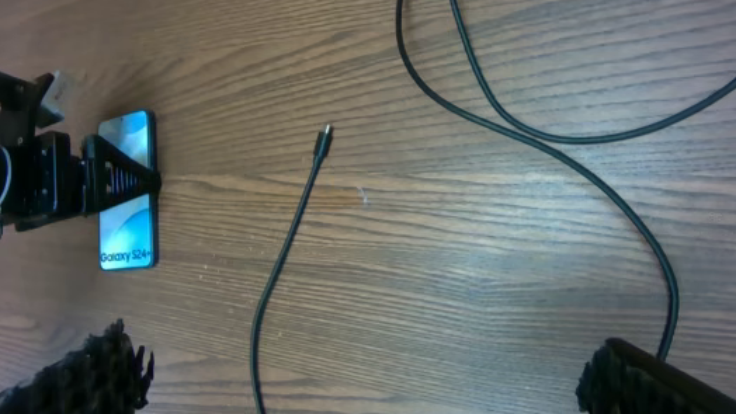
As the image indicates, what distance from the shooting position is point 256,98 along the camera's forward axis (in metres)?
0.407

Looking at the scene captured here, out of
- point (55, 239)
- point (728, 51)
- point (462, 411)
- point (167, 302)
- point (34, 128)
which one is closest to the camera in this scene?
point (728, 51)

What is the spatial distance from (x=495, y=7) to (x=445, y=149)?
10.8cm

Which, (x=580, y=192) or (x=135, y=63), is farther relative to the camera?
(x=135, y=63)

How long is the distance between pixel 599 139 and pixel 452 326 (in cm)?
15.8

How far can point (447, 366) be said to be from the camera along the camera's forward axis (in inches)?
12.66

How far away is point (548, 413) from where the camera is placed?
29.3cm

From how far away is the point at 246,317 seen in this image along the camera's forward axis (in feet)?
1.303

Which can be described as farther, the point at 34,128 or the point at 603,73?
the point at 34,128

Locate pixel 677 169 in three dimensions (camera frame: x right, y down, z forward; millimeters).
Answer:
(188, -23, 270)

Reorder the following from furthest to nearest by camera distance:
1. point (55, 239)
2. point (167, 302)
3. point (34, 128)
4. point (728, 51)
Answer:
point (55, 239) → point (167, 302) → point (34, 128) → point (728, 51)

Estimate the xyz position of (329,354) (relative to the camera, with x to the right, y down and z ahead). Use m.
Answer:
(-0.030, 0.115, 0.361)

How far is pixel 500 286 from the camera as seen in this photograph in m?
0.310

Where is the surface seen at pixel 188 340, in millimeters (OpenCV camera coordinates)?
(-164, 122, 422)

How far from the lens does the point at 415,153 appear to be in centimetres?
34.1

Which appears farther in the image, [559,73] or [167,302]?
[167,302]

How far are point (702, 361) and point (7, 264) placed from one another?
68.9cm

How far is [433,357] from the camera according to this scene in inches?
12.85

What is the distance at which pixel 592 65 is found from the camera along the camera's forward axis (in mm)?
293

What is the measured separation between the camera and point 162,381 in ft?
1.422

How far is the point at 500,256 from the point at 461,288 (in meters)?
0.036

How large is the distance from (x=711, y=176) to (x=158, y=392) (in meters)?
0.476

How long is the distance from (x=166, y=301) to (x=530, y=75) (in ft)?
1.231
